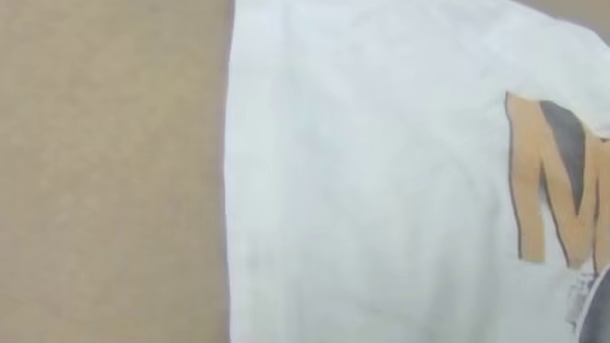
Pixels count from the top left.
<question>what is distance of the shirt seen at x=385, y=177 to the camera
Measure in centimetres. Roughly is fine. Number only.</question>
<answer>26</answer>
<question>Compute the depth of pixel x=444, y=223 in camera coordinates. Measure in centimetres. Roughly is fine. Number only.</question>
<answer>25</answer>
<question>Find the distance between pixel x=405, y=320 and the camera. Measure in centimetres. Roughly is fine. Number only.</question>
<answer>23</answer>
